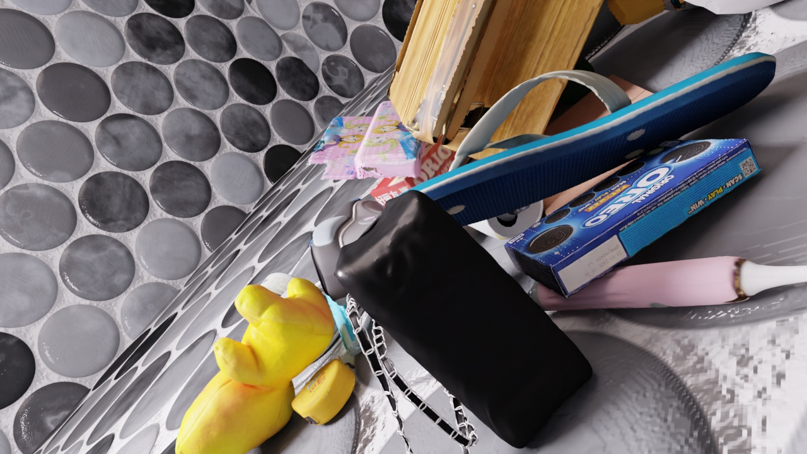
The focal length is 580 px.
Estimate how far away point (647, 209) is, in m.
0.37
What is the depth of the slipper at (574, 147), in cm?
43.7
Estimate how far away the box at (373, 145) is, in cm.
80.8
